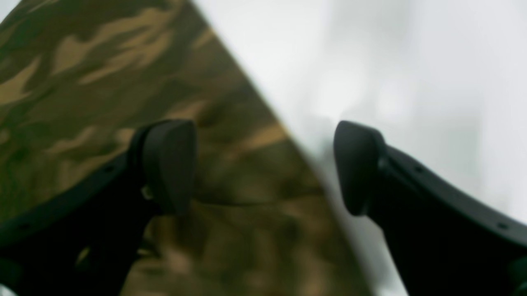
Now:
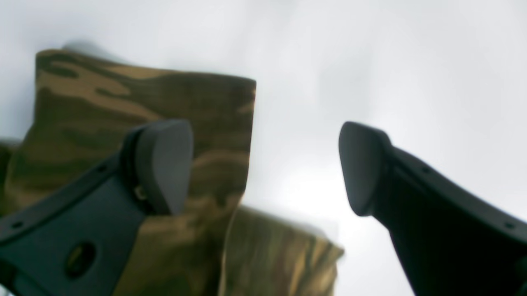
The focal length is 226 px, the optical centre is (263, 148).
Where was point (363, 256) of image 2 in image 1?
out of view
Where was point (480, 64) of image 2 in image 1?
out of view
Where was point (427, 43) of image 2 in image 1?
out of view
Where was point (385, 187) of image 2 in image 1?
on the gripper
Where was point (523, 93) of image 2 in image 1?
out of view
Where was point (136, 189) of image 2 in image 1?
on the gripper
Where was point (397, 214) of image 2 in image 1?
on the gripper
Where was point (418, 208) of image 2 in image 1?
on the gripper
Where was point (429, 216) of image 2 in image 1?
on the gripper
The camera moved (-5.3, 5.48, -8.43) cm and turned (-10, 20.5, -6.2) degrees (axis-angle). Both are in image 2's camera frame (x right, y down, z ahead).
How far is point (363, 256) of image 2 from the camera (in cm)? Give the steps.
In image 1: out of view, so can't triangulate
Estimated depth ~ 22.1 cm
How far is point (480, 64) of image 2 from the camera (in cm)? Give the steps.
In image 1: out of view, so can't triangulate
Estimated depth ~ 24.2 cm
